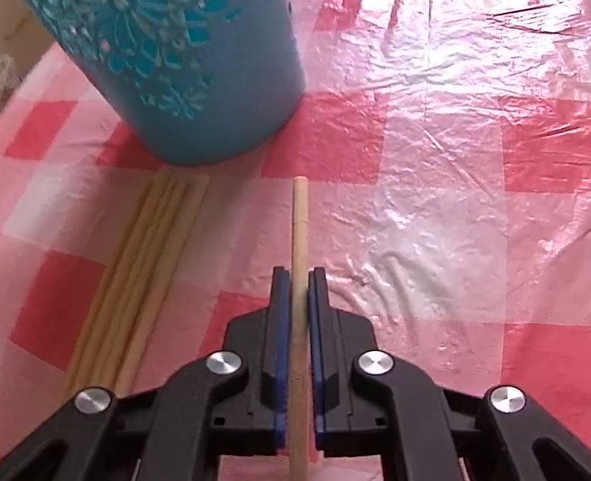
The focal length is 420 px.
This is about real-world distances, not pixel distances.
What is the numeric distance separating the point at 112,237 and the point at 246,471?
0.128 m

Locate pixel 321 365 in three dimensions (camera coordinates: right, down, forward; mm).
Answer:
(5, 26, 85)

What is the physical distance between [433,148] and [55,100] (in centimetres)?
27.4

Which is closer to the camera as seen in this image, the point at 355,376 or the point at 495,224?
the point at 355,376

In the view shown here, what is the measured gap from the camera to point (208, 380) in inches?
3.00

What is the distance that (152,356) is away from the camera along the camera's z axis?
0.161 m

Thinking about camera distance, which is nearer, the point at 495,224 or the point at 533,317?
the point at 533,317

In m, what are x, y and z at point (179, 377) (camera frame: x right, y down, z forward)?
(-0.022, 0.027, 0.076)

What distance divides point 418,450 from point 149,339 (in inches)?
5.26

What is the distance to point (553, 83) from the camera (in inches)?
6.88

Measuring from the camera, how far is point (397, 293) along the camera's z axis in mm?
151

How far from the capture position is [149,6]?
0.122 meters

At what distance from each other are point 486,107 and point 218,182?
0.442 feet

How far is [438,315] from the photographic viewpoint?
14.2 centimetres

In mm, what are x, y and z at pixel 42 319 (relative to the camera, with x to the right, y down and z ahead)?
(-126, 44, 182)

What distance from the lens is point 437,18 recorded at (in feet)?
0.717

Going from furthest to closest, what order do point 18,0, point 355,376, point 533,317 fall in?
point 18,0, point 533,317, point 355,376

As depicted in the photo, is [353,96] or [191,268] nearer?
[191,268]

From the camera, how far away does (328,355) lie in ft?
0.282

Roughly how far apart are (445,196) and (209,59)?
0.361 feet

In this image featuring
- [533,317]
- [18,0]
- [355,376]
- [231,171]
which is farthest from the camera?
[18,0]

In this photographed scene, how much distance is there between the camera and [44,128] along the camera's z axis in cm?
26.1
